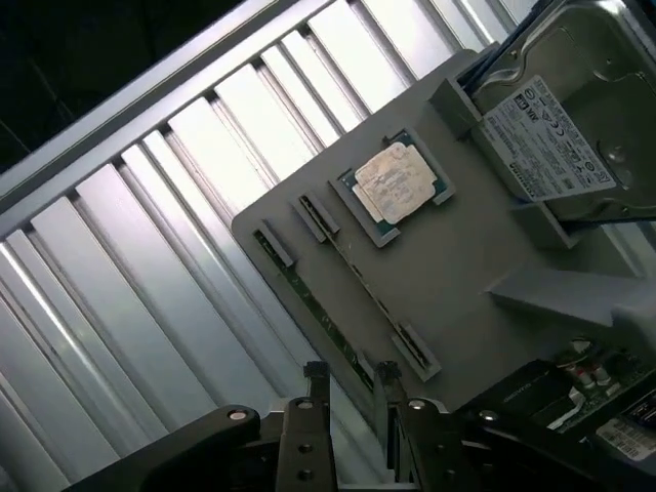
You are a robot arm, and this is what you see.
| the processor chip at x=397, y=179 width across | 49 mm |
